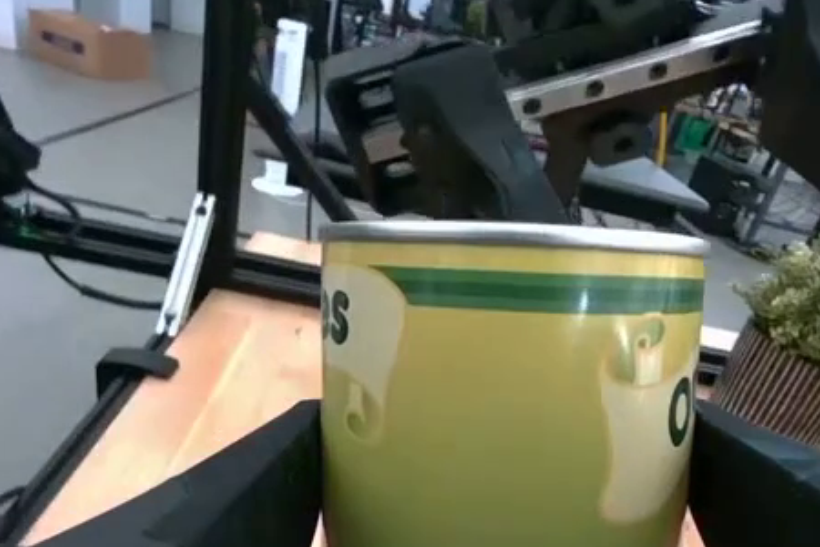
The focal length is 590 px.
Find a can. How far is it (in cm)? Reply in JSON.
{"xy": [511, 329], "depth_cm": 7.5}
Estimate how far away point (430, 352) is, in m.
0.08
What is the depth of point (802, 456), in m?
0.08
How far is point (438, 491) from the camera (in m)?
0.08
